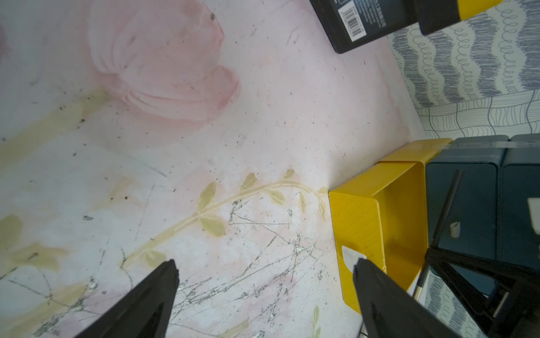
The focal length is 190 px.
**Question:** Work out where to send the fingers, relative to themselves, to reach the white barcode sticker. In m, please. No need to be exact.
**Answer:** 0.10 meters right, 0.14 meters up, 0.22 meters forward

